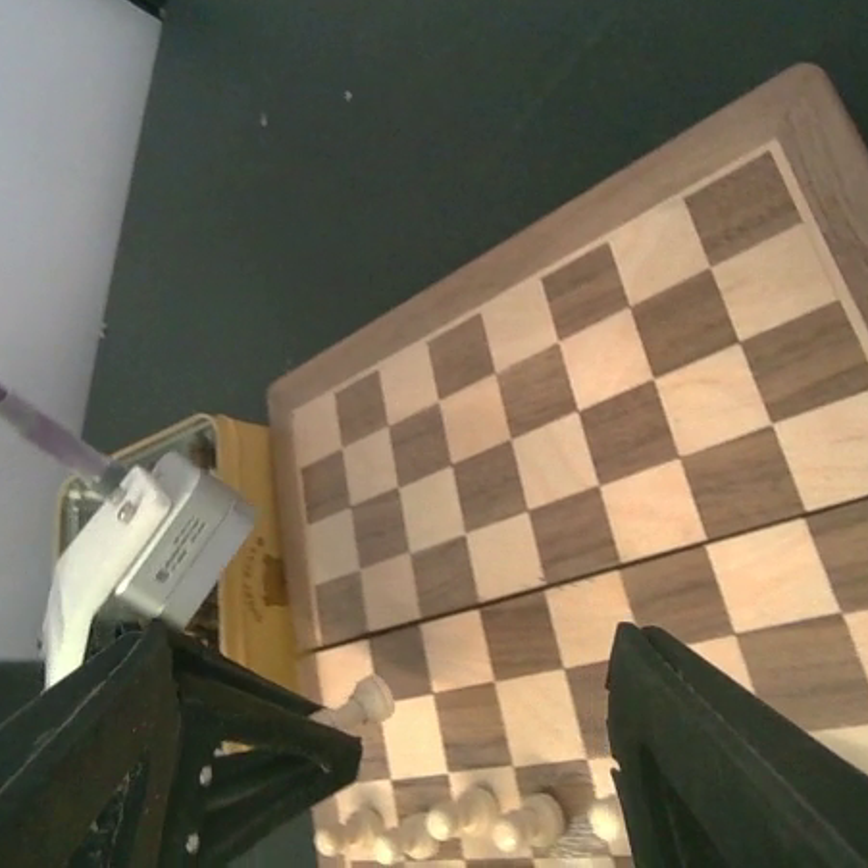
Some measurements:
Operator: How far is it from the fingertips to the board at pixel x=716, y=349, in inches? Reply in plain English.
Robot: Measured from the fingertips, the board at pixel x=716, y=349 is 7.8 in away.
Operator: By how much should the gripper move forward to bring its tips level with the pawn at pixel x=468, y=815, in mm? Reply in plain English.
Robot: Along the tool axis, the pawn at pixel x=468, y=815 sits beyond the tool tip by 108 mm.
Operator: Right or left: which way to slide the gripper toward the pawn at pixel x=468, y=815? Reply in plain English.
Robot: The lateral correction needed for the pawn at pixel x=468, y=815 is to the right.
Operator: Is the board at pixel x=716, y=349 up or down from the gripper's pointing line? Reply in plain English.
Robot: In the gripper's frame, pointing straight at the board at pixel x=716, y=349 requires the gripper to move down.
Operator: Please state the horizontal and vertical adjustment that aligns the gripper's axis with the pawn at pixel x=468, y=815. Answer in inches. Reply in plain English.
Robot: The in-plane displacement from the gripper axis to the pawn at pixel x=468, y=815 amounts to 1.2 in to the right and 7.1 in down.
